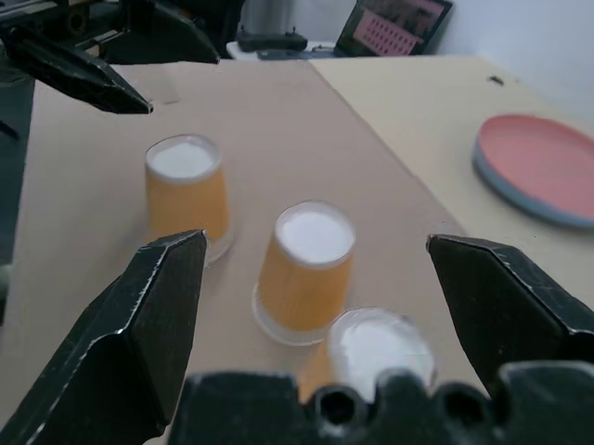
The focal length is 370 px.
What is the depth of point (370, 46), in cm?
96.7
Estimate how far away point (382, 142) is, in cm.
48.9
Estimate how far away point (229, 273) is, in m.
0.301
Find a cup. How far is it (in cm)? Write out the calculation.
Position in the image: (187, 187)
Opposite edges: (147, 205), (226, 195)
Apparent span = √((226 − 147)² + (205 − 195)²) = 80 px
True span ≈ 6.0 cm
Distance = focal length × true span ÷ apparent span = 370 × 6.0 ÷ 80 = 27.8 cm
